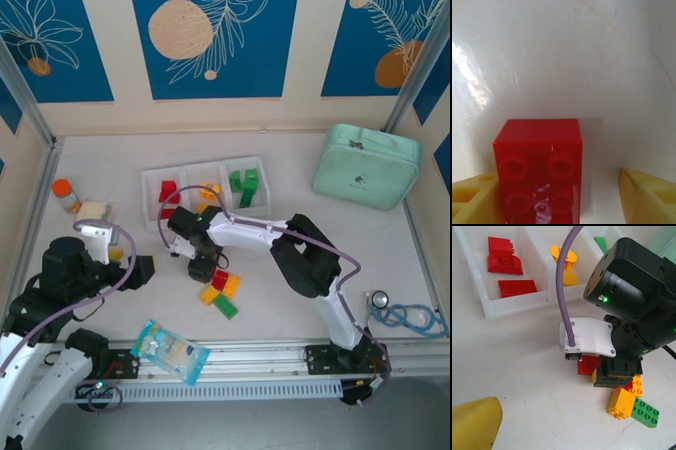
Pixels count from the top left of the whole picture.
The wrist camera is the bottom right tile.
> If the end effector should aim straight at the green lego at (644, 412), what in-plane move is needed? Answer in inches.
3.8 in to the right; 7.5 in down
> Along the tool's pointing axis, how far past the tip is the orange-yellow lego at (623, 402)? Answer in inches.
6.4 in
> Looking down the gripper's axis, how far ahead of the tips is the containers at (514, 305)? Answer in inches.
8.8 in
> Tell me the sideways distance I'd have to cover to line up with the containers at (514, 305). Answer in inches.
5.0 in to the left
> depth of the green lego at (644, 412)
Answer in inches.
13.0 in
